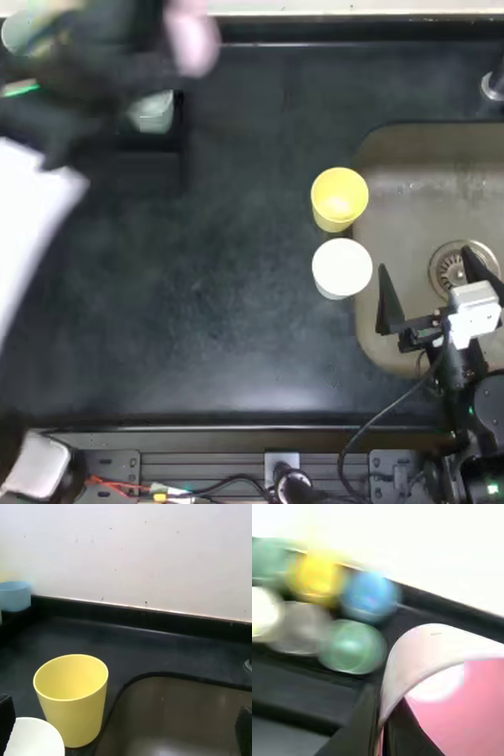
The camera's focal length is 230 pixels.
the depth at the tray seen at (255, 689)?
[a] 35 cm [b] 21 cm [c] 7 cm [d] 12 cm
[a]

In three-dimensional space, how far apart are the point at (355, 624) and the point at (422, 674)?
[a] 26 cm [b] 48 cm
[a]

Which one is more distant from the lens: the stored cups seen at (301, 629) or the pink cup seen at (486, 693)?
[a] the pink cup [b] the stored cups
[b]

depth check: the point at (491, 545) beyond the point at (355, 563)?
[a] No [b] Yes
[a]

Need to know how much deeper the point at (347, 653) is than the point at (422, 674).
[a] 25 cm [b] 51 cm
[a]

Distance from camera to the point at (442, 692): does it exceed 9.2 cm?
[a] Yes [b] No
[a]

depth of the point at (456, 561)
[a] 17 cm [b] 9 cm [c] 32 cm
[c]

